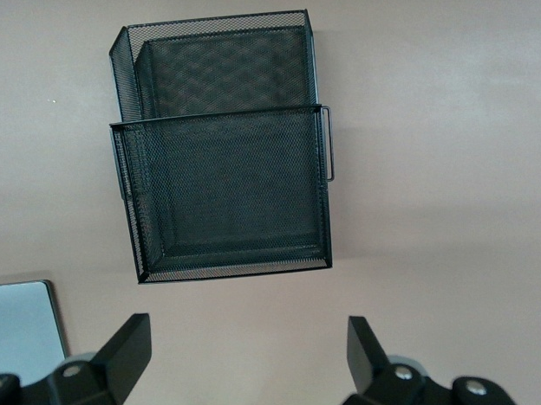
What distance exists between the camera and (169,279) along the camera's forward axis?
42.1cm

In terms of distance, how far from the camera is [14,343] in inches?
23.68

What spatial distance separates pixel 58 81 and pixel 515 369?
929mm

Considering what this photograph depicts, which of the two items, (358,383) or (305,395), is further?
(305,395)

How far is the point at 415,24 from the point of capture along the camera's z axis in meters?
0.504

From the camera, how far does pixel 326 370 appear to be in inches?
24.03

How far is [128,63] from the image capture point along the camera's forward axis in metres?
0.440

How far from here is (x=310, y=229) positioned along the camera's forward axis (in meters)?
0.553

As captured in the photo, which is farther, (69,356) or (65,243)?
(69,356)

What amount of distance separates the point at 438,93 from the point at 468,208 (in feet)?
0.649

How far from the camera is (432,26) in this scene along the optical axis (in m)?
0.504

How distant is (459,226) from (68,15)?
0.707m

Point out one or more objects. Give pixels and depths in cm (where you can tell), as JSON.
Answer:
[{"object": "black mesh basket", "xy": [225, 158]}, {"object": "bare desk", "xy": [428, 165], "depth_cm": 54.1}]

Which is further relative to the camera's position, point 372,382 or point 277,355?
point 277,355

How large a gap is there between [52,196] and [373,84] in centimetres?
55.4

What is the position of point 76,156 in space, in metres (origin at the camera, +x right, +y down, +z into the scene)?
(-0.316, -0.076, 0.546)

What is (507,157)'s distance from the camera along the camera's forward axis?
1.762ft

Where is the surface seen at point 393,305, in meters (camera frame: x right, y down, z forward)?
(0.215, 0.181, 0.585)
